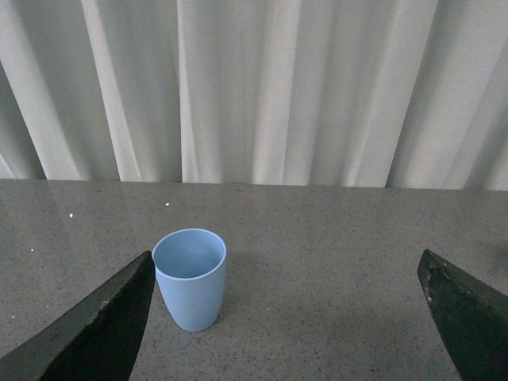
[request] Which way is the blue cup at [189, 255] from the gripper, left or right?
[reply] left
